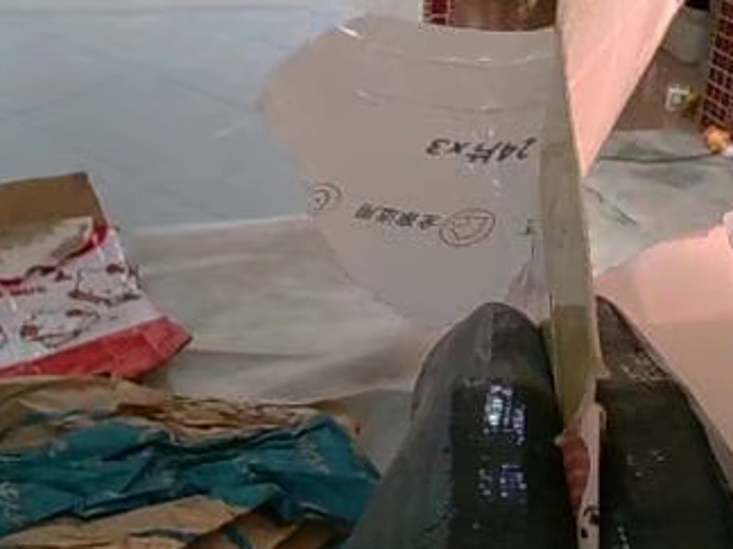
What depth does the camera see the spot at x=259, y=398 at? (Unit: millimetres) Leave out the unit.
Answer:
293
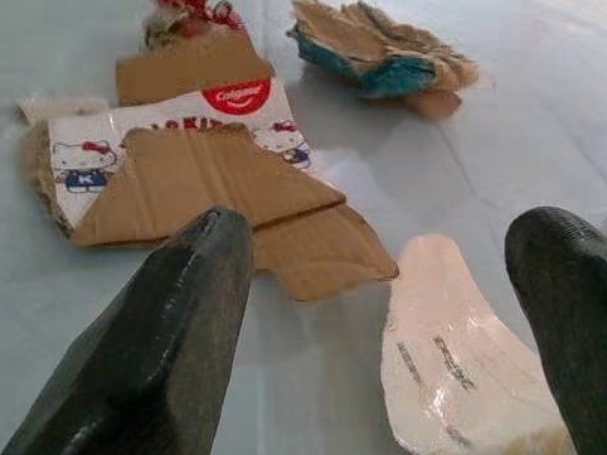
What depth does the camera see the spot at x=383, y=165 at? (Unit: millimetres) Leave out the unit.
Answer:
276
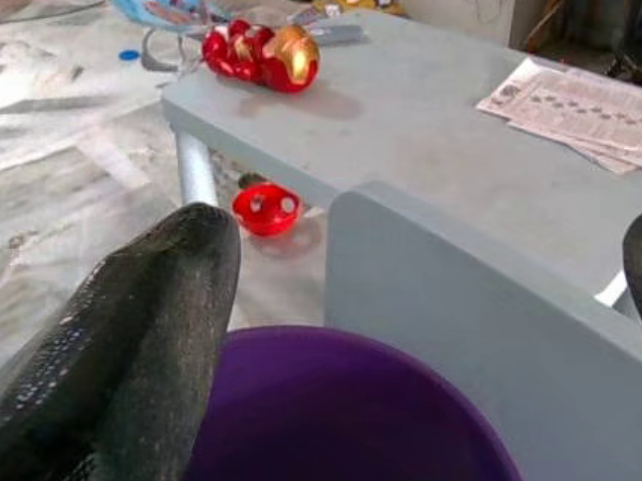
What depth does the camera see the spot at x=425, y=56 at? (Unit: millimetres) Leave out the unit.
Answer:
1003
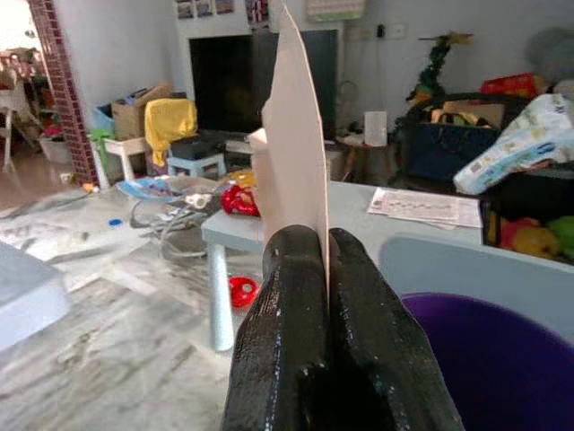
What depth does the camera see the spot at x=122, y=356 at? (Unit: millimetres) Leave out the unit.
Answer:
1167
